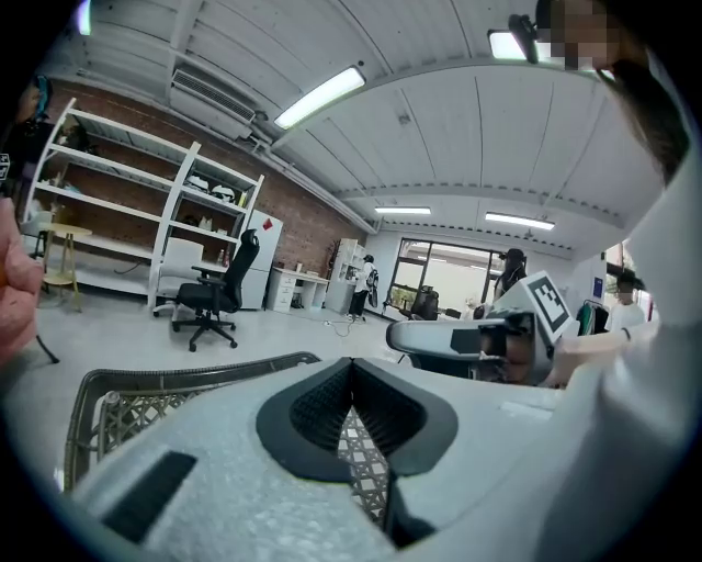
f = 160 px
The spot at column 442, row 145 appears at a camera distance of 1.67 meters.
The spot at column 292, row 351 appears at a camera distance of 1.70 meters.
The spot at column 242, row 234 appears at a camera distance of 1.55 meters.
